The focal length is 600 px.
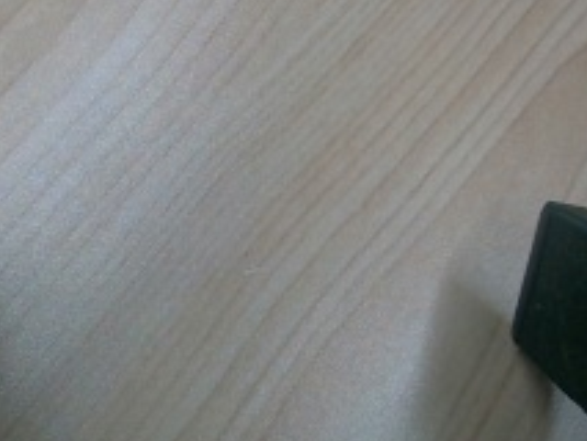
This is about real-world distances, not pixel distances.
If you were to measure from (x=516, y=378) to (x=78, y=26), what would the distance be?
10.1 centimetres

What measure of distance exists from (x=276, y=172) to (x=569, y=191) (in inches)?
2.05

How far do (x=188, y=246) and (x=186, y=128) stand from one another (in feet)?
0.077

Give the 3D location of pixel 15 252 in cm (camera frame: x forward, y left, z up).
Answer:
(9.4, 4.7, -0.5)

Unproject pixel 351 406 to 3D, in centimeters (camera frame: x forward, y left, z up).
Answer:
(9.4, -0.8, -2.9)

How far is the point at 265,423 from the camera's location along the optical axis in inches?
3.58

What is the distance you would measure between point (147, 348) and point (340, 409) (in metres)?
0.031

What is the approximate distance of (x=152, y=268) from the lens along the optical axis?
9.7 centimetres

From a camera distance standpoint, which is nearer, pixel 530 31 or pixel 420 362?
pixel 420 362

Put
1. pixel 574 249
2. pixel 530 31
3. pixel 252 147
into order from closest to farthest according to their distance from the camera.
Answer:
pixel 574 249, pixel 252 147, pixel 530 31

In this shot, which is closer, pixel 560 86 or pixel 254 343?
pixel 254 343

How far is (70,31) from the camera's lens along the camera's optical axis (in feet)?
0.371

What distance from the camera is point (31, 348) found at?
0.290 feet

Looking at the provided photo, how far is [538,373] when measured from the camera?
0.102m

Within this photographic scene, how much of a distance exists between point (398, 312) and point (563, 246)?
27 mm

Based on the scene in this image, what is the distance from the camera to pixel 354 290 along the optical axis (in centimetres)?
10.2

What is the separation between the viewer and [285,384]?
0.307 ft

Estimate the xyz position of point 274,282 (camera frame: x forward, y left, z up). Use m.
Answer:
(0.100, 0.004, -0.010)

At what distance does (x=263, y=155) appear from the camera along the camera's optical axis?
0.358 ft

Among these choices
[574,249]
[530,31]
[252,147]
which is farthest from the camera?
[530,31]

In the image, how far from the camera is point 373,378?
97mm

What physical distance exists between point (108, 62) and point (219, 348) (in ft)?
0.193

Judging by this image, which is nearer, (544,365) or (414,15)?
(544,365)
